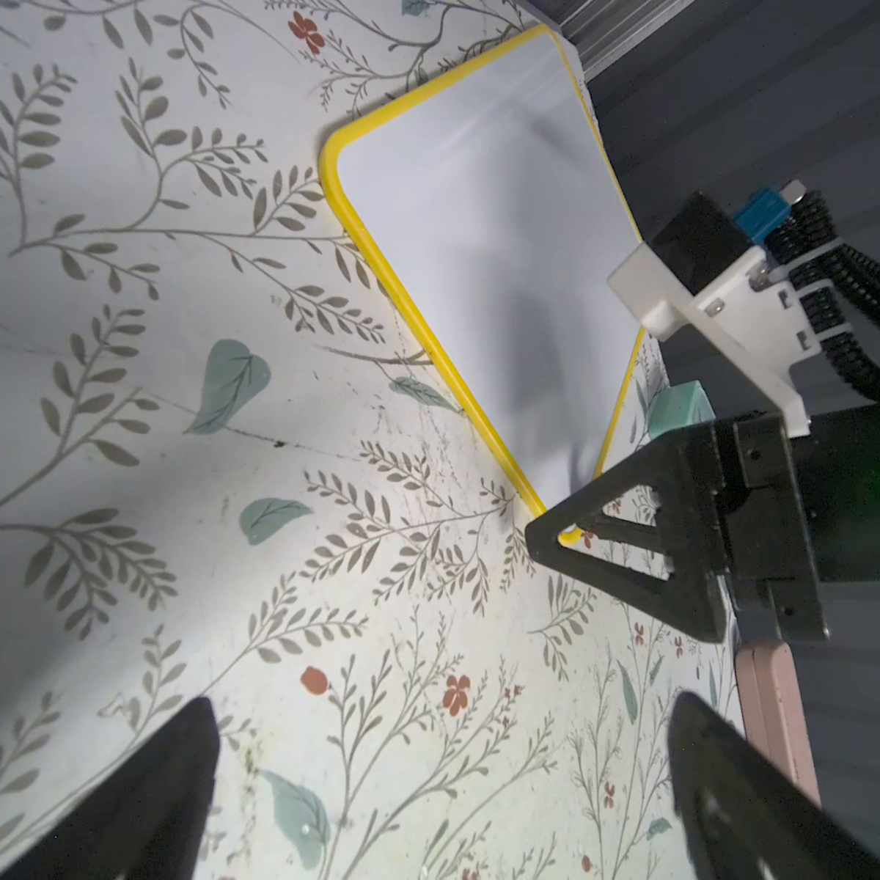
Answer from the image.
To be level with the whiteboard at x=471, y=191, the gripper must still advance 22.0 cm.
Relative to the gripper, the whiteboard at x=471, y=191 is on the right.
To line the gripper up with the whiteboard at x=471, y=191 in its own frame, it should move 1.7 cm to the right and 8.0 cm up.
